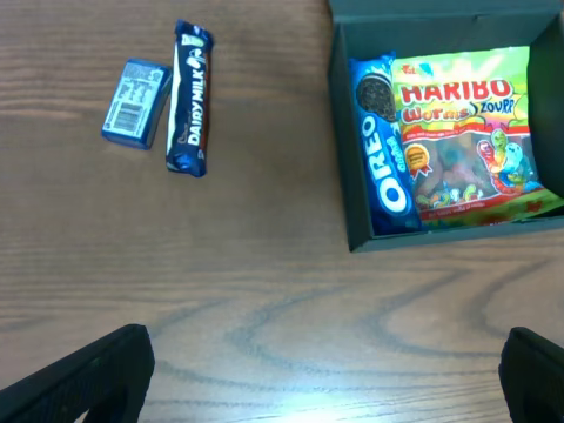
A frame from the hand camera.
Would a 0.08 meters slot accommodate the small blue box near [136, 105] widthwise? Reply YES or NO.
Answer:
YES
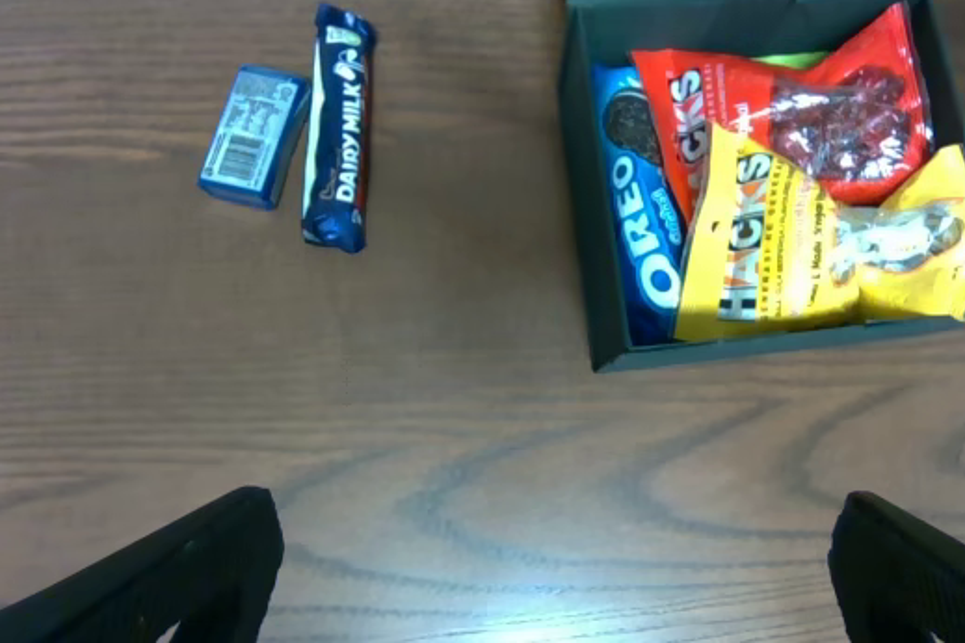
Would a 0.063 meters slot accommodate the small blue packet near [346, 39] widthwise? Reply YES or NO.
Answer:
YES
